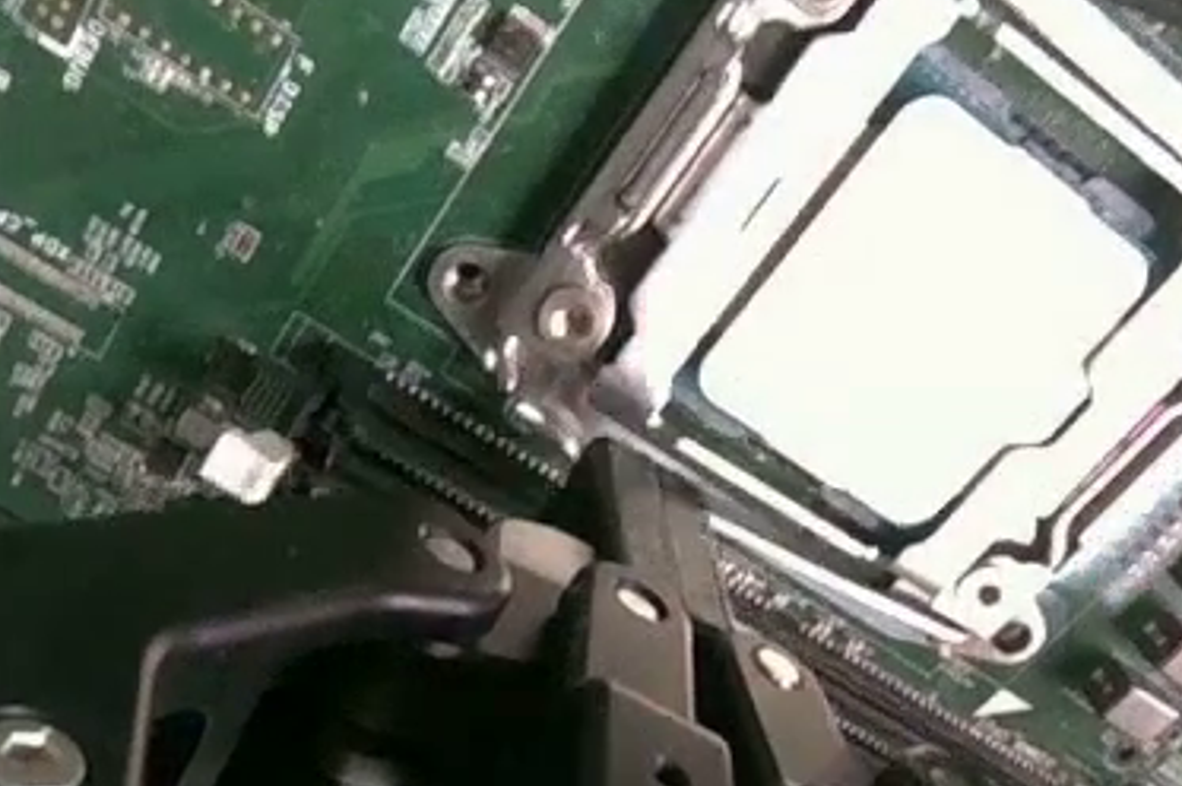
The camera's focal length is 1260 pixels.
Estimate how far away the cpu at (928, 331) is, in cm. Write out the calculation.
True size ≈ 4.4 cm
Endpoints: (815, 475), (1051, 176)
Size in pixels = √((1051 - 815)² + (475 - 176)²) = 381 px
Distance from the camera = focal length × true size / size in pixels = 1260 × 4.4 / 381 = 14.6 cm
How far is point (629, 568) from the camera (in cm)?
12.4
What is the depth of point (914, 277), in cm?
14.8
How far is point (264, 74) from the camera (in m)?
0.144
